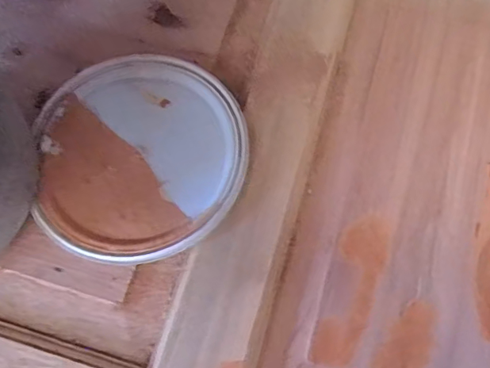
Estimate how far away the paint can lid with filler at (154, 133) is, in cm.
41.4
